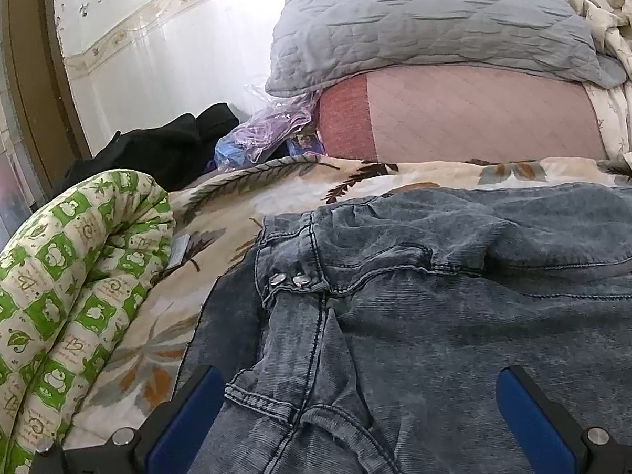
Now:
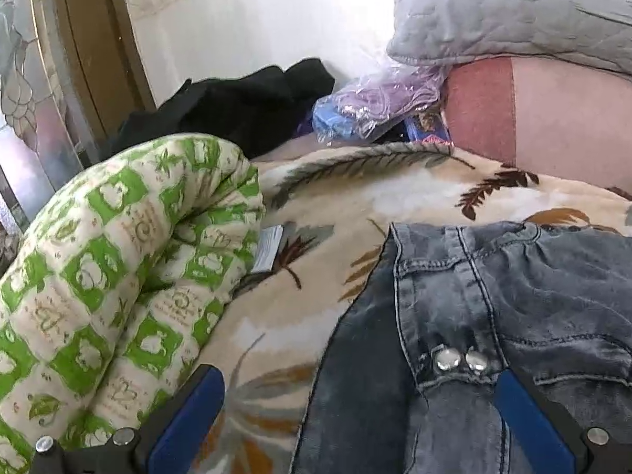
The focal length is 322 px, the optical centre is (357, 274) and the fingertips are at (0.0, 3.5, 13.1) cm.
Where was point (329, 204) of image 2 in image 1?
[224, 214]
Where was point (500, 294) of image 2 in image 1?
[326, 239]
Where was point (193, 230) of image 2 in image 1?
[123, 238]
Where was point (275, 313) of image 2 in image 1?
[181, 289]
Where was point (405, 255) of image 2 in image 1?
[267, 232]
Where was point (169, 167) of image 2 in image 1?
[104, 190]
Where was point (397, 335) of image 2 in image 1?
[254, 280]
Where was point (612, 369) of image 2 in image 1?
[401, 260]
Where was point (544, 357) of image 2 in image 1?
[357, 272]
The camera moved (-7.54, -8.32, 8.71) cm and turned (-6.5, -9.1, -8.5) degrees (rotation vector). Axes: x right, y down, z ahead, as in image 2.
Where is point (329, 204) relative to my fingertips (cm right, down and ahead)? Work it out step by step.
Same point in image 1: (224, 214)
Lens distortion: too large to triangulate
Estimated depth ≈ 37.0 cm
Right of the camera ≈ -3.3 cm
Down from the camera ≈ -8.3 cm
From the fingertips = (right, down, depth) − fingertips = (-3.3, -8.3, 37.0) − (0.0, 3.5, 13.1) = (-3.3, -11.8, 23.9) cm
Between the fingers? no
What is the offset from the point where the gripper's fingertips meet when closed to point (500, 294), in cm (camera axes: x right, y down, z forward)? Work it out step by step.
Same point in image 1: (326, 239)
Lens distortion: too large to triangulate
Estimated depth ≈ 21.0 cm
Right of the camera ≈ 10.0 cm
Down from the camera ≈ 1.4 cm
From the fingertips = (right, down, depth) − fingertips = (10.0, 1.4, 21.0) − (0.0, 3.5, 13.1) = (10.0, -2.1, 7.9) cm
Between the fingers? no
